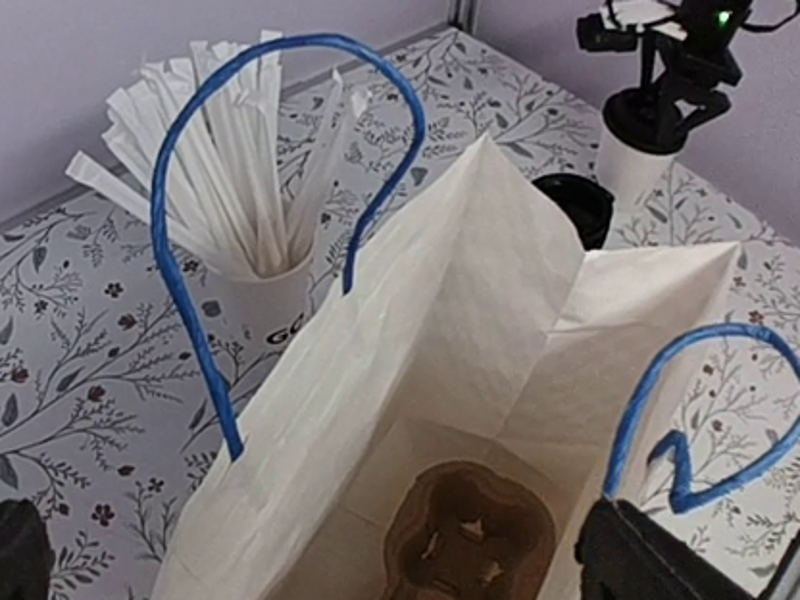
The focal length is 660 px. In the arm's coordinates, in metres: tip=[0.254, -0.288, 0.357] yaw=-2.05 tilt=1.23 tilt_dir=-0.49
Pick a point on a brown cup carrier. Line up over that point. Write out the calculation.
Brown cup carrier: at (450, 570)
Where the gripper would land: below the image
Offset right in the image ≈ 0.101 m
Offset up in the image ≈ 0.079 m
Image right, in the arm's axes = (cos(yaw), sin(yaw)) = (cos(-2.05), sin(-2.05)) = (-0.461, -0.887)
Image up, in the arm's axes = (-sin(yaw), cos(yaw)) = (0.887, -0.461)
Move = offset right × image right + offset up × image up = 0.101 × (-0.461, -0.887) + 0.079 × (0.887, -0.461) = (0.024, -0.126) m
New position = tip + move = (0.254, -0.288) + (0.024, -0.126) = (0.278, -0.414) m
Distance to move = √(0.024² + (-0.126)²) = 0.128 m
Lined up before the move (within 0.02 m)? 0.128 ≥ 0.02, so no
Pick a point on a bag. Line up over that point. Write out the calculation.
Bag: at (472, 322)
Where the gripper would land: below the image
Offset right in the image ≈ 0.092 m
Offset up in the image ≈ 0.179 m
Image right, in the arm's axes = (cos(yaw), sin(yaw)) = (cos(-2.05), sin(-2.05)) = (-0.461, -0.887)
Image up, in the arm's axes = (-sin(yaw), cos(yaw)) = (0.887, -0.461)
Move = offset right × image right + offset up × image up = 0.092 × (-0.461, -0.887) + 0.179 × (0.887, -0.461) = (0.116, -0.164) m
New position = tip + move = (0.254, -0.288) + (0.116, -0.164) = (0.370, -0.452) m
Distance to move = √(0.116² + (-0.164)²) = 0.201 m
Lined up before the move (within 0.02 m)? 0.201 ≥ 0.02, so no
